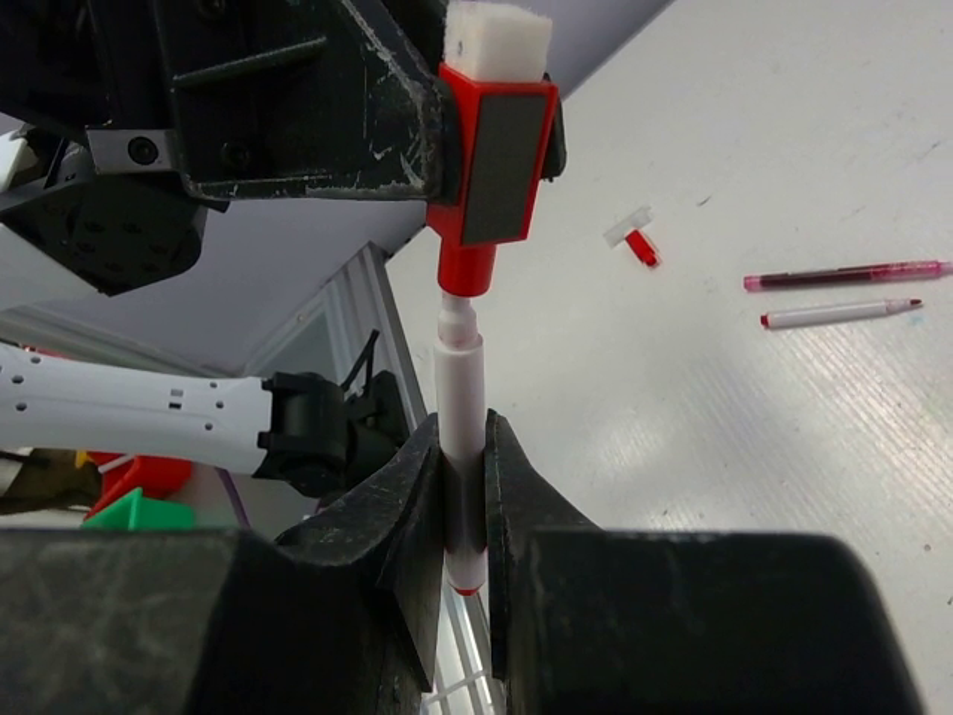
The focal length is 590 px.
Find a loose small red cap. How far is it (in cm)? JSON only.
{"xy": [639, 246], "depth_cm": 47.2}
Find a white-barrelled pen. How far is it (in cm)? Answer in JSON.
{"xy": [465, 389], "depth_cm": 10.8}
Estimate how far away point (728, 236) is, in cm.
43.7
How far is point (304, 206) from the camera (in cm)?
66.2
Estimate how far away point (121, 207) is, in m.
0.221
